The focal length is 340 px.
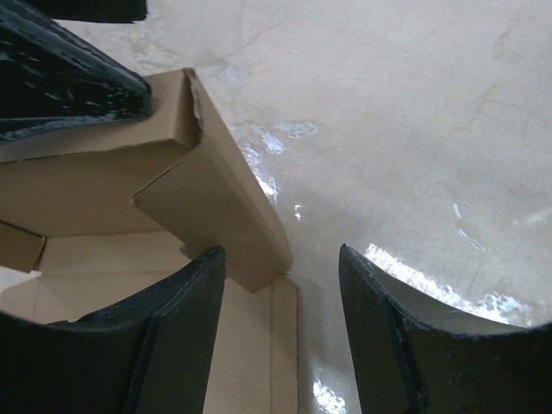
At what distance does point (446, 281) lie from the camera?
0.632ft

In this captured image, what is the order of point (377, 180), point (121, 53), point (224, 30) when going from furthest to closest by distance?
point (121, 53) > point (224, 30) > point (377, 180)

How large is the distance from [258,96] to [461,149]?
147 mm

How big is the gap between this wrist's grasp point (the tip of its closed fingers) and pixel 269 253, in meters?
0.03

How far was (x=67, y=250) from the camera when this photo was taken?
258 mm

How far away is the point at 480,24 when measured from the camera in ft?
0.74

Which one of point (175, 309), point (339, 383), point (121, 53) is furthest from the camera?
point (121, 53)

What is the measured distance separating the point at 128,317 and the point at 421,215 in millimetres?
179

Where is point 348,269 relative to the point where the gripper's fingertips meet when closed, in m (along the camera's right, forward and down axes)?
(0.025, -0.024, 0.003)

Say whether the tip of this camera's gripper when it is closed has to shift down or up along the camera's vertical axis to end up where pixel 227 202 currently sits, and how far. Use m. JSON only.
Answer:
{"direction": "up", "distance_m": 0.022}

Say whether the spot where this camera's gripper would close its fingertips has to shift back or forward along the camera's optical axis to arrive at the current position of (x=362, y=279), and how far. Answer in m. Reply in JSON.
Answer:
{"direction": "back", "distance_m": 0.047}

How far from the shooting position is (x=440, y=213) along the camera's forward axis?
0.665ft

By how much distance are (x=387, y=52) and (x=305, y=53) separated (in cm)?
6.0

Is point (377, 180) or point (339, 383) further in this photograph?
point (377, 180)

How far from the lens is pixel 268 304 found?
21.6 centimetres

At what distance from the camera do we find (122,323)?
6.3 cm

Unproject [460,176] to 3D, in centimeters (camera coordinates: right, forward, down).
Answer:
(10.8, 20.5, -2.2)

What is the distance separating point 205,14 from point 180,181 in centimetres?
24.3

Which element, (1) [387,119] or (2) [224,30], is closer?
(1) [387,119]

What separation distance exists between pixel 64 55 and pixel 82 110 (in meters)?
0.02

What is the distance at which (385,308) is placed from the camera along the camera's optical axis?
8.1 centimetres

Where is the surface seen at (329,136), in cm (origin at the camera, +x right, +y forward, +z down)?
(3.2, 23.4, -5.2)

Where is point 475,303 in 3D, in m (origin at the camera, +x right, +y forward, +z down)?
(0.107, 0.186, 0.050)

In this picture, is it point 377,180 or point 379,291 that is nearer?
point 379,291

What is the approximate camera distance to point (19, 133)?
3.83 inches

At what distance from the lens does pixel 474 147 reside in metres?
0.21
